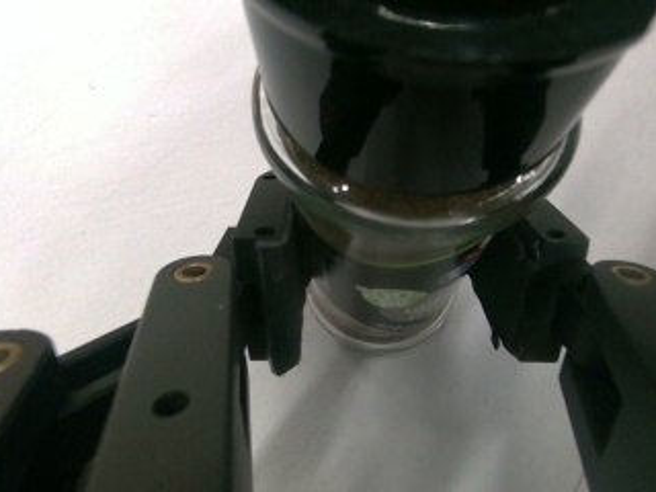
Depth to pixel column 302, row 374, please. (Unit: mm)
Somewhere near 118 mm.

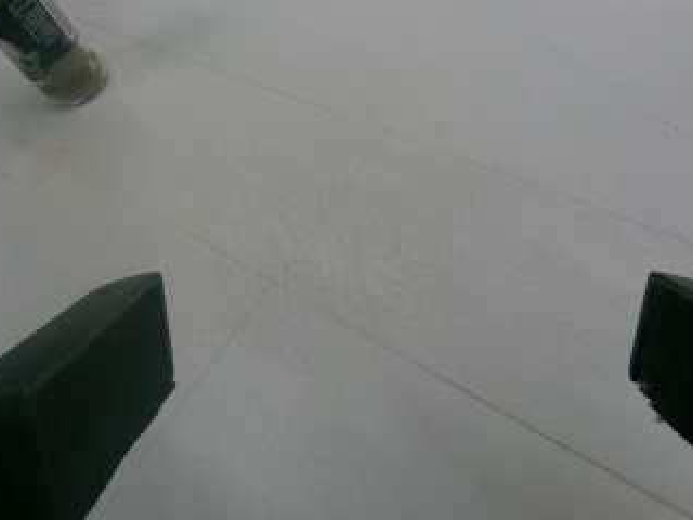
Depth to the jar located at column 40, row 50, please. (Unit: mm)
Somewhere near 245 mm.

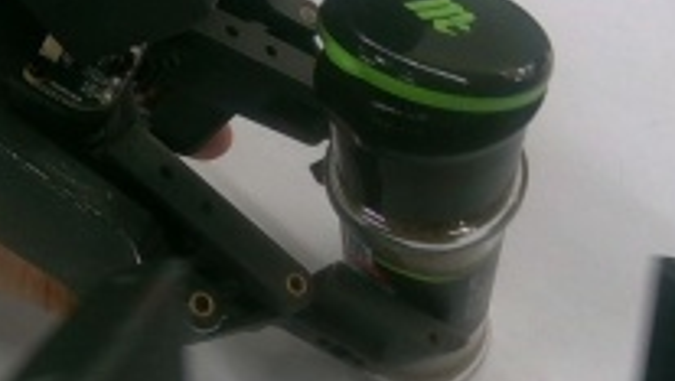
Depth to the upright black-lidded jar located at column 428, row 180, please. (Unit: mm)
Somewhere near 124 mm.

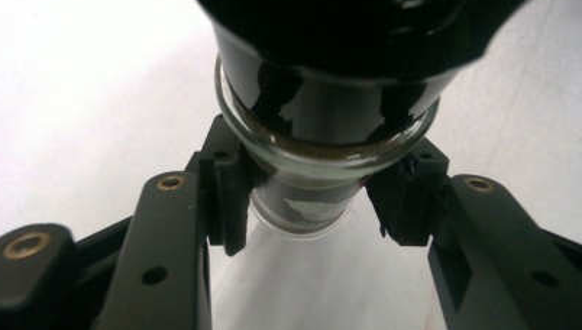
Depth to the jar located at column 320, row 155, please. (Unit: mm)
Somewhere near 55 mm.

